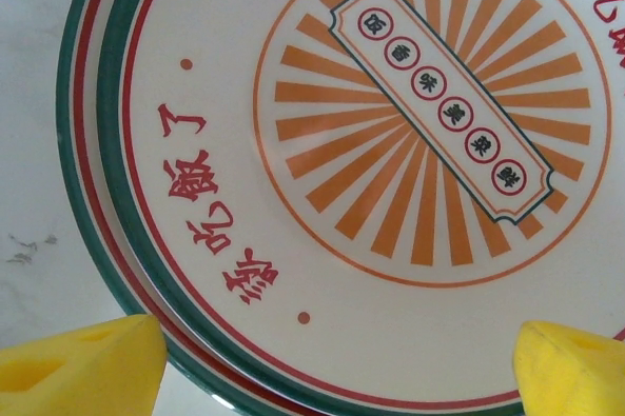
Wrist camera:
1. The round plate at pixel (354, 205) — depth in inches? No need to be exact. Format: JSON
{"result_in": 5}
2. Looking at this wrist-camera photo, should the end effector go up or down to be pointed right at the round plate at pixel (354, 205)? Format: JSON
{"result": "up"}
